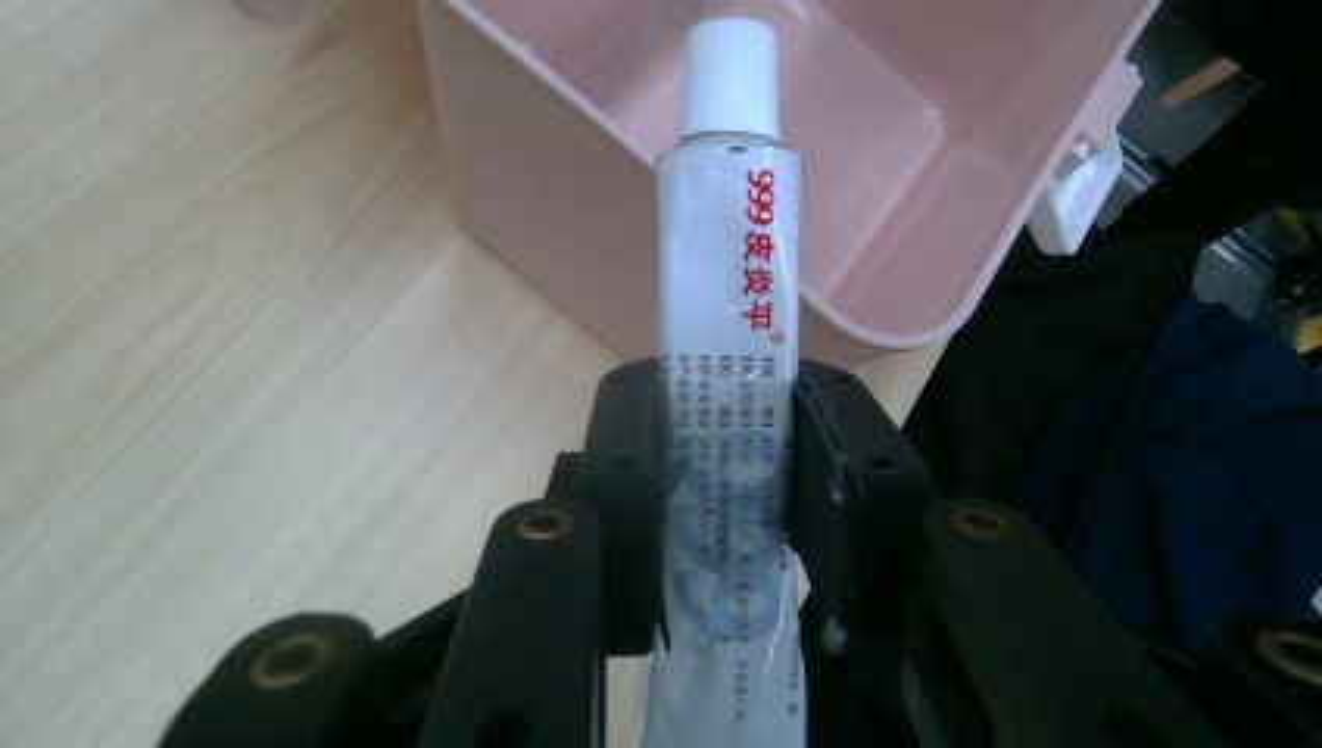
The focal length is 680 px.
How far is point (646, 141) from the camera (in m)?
0.288
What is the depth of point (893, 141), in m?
0.322
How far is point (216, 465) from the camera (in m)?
0.222
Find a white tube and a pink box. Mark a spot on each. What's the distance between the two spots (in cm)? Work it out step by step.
White tube: at (728, 677), depth ~ 9.7 cm
Pink box: at (943, 91), depth ~ 32.2 cm
Offset across the image ~ 21.9 cm
Depth offset = 32.2 - 9.7 = 22.5 cm
Straight-line distance = sqrt(offset across the image**2 + depth offset**2) = sqrt(21.9**2 + 22.5**2) = 31.4 cm
